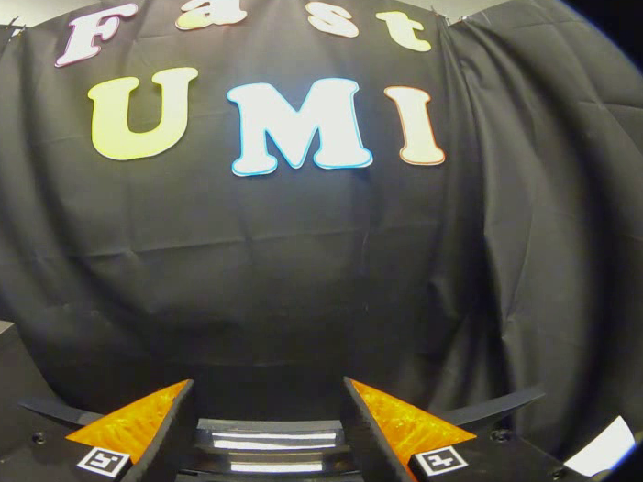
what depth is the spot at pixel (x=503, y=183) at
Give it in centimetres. The distance between the lens and the spot at pixel (x=503, y=183) is 74.6 centimetres.
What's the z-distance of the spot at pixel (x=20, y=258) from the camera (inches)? In camera coordinates, the spot at pixel (x=20, y=258) has a depth of 21.5 inches.
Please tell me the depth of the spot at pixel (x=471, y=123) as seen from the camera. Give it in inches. From where the picture was taken, the spot at pixel (x=471, y=123) is about 32.5 inches away.
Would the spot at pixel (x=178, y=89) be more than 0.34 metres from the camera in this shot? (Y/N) Y
